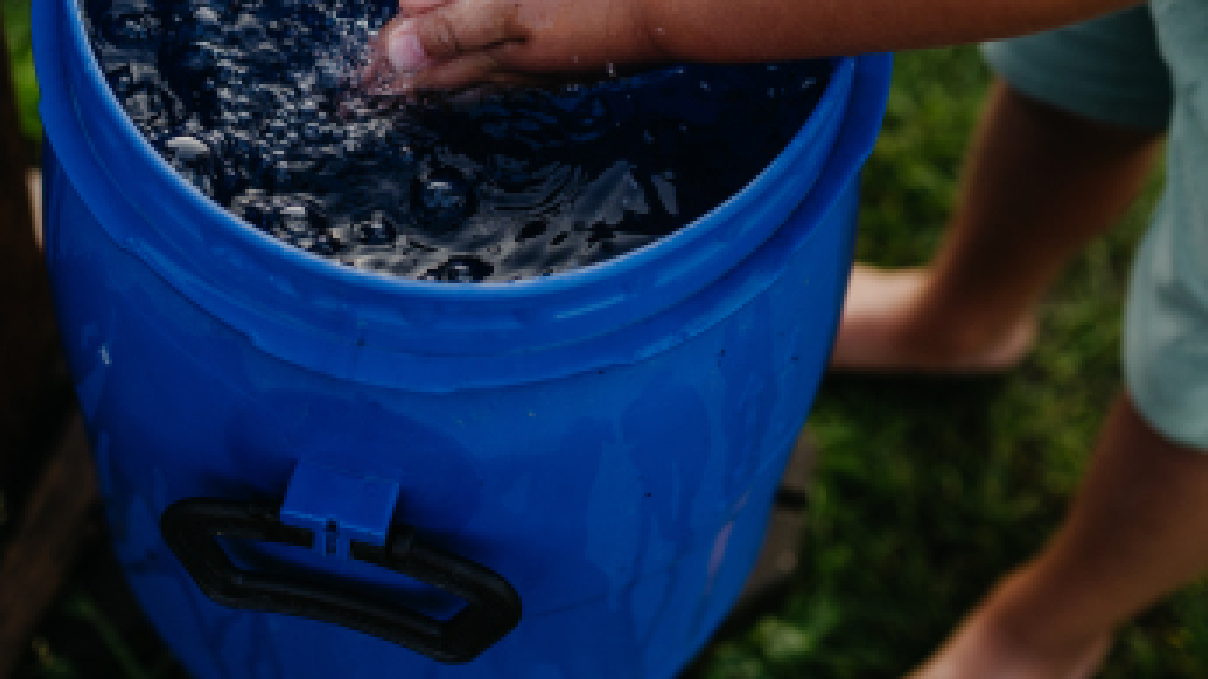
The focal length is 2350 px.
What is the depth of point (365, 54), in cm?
99.0
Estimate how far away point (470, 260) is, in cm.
92.2
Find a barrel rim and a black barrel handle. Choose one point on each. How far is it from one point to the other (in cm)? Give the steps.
Barrel rim: at (264, 246), depth ≈ 84.3 cm
Black barrel handle: at (337, 596), depth ≈ 91.7 cm
Gap in the image plane ≈ 14.6 cm
Depth gap = 91.7 - 84.3 = 7.4 cm
Distance = √(gap in the image plane² + depth gap²) = √(14.6² + 7.4²) = 16.4 cm
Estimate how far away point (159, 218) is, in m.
0.884
